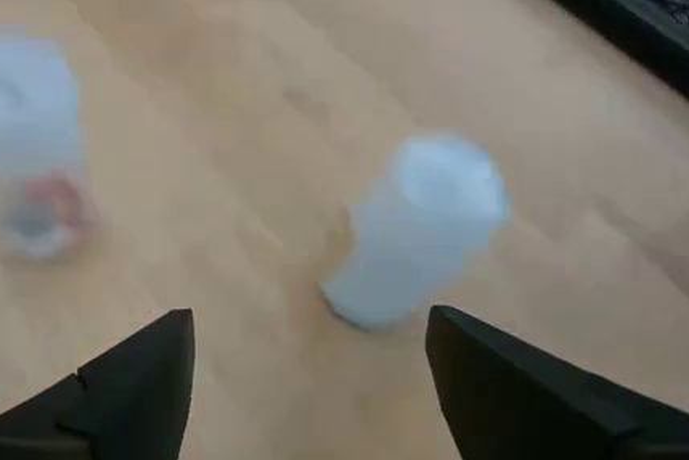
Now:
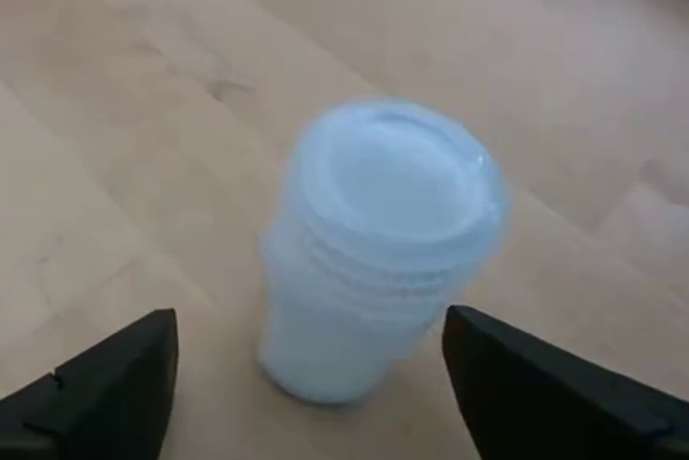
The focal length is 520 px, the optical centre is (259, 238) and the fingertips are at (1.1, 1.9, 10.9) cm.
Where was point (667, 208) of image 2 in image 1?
[607, 230]
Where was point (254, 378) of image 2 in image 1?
[317, 303]
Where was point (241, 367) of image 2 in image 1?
[309, 294]
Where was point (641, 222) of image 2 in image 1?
[588, 238]
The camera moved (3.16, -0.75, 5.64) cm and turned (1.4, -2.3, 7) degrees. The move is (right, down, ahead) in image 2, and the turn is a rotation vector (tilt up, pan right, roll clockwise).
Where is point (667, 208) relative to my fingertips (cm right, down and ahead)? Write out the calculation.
In image 1: (607, 230)
Lens distortion: small
Corrected for the turn = (607, 230) rotated by (-1.4, 2.3, -7) degrees = (635, 198)
Shift in x = 635 − 667 = -32 px
Pixels from centre = 635 − 259 = 376 px
Depth = (focal length × move right − pixels from centre × move ahead) / shift = (520 × 3.16 − 376 × 5.64) / (-32) = (1643.2 − 2120.64) / (-32) = -477.44 / (-32) = 14.9 cm
Right of the camera = (x − centre x) × depth / focal length = (667 − 259) × 14.9 / 520 = 11.7 cm
Down from the camera = (y − centre y) × depth / focal length = (208 − 238) × 14.9 / 520 = -0.9 cm
From the fingertips = (right, down, depth) − fingertips = (11.7, -0.9, 14.9) − (1.1, 1.9, 10.9) = (10.6, -2.8, 4.0) cm
Is that point where the fingertips would close? no
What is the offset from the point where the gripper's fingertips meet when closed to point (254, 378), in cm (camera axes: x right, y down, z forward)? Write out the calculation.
In image 1: (317, 303)
Lens distortion: small
Corrected for the turn = (317, 303) rotated by (-1.4, 2.3, -7) degrees = (347, 307)
Shift in x = 347 − 254 = 93 px
Pixels from centre = 347 − 259 = 88 px
Depth = (focal length × move right − pixels from centre × move ahead) / shift = (520 × 3.16 − 88 × 5.64) / 93 = (1643.2 − 496.32) / 93 = 1146.88 / 93 = 12.3 cm
Right of the camera = (x − centre x) × depth / focal length = (254 − 259) × 12.3 / 520 = -0.1 cm
Down from the camera = (y − centre y) × depth / focal length = (378 − 238) × 12.3 / 520 = 3.3 cm
From the fingertips = (right, down, depth) − fingertips = (-0.1, 3.3, 12.3) − (1.1, 1.9, 10.9) = (-1.2, 1.4, 1.4) cm
Is that point where the fingertips would close? no
